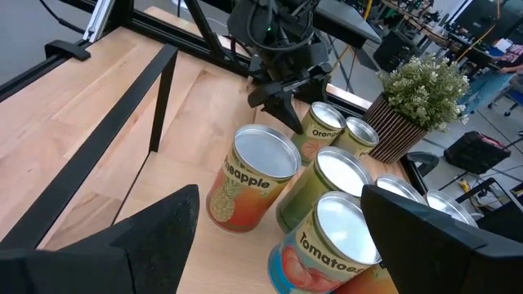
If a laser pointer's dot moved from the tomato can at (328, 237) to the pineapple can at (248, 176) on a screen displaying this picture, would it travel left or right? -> Left
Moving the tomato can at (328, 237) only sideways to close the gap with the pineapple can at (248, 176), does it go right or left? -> Left
